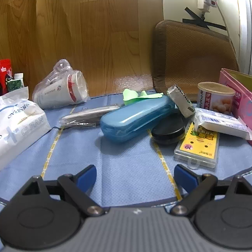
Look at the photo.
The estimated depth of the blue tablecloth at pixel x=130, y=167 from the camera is 16 centimetres.
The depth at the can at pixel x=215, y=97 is 23 centimetres.
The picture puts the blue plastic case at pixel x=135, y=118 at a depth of 19 centimetres.
